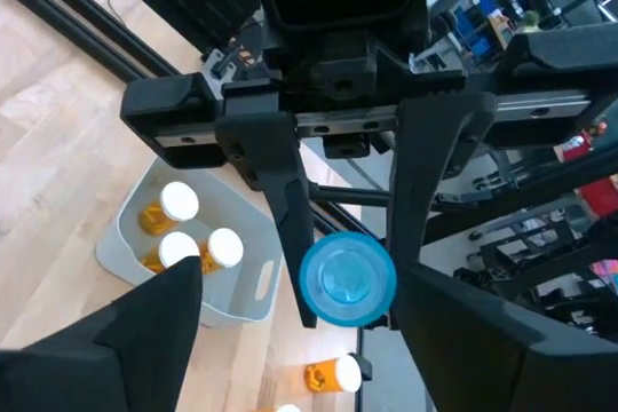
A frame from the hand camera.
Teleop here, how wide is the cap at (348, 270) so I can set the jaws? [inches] Around 1.0 in
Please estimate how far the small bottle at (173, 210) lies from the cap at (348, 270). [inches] Around 12.5 in
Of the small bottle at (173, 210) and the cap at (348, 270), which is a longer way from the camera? The small bottle
